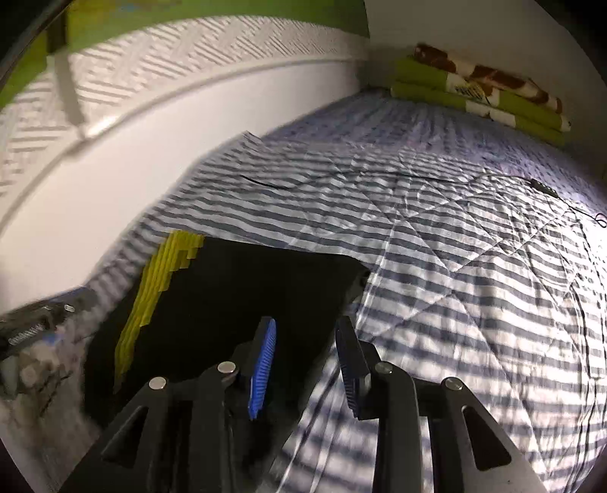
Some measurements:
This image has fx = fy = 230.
Give the depth of the spot at 299,390 relative to the camera.
0.148 m.

Where in the image can you see a striped quilt? Not visible? Then just say 'can't see it'.
455,247

